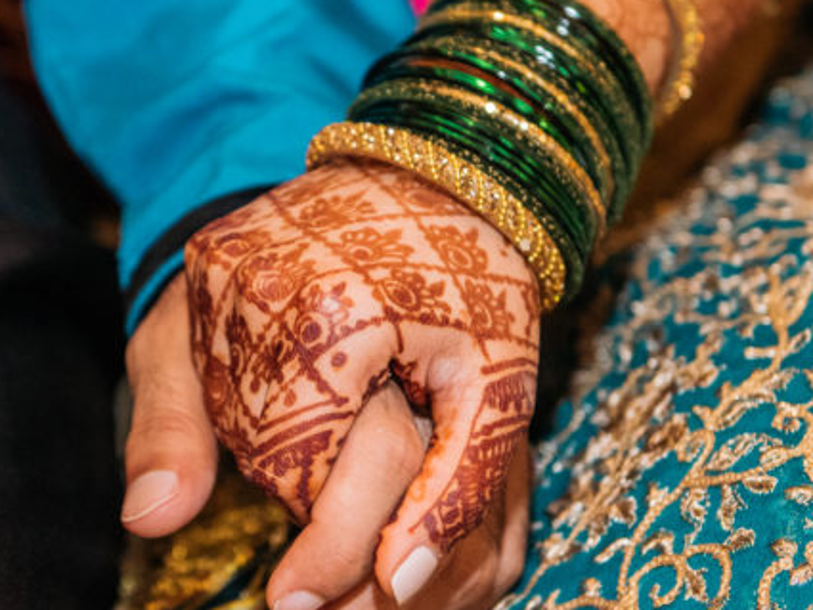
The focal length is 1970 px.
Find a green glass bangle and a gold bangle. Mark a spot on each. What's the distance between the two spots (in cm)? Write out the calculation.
Green glass bangle: pixel (536, 75), depth ≈ 49.4 cm
Gold bangle: pixel (454, 186), depth ≈ 47.6 cm
Difference across the image ≈ 3.6 cm
Depth difference = 49.4 - 47.6 = 1.8 cm
Total distance = sqrt(difference across the image^2 + depth difference^2) = sqrt(3.6^2 + 1.8^2) = 4.0 cm
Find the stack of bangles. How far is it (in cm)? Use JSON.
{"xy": [511, 115], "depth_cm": 48.8}
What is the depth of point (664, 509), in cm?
48.3
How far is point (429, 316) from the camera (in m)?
0.462
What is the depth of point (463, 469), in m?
0.458
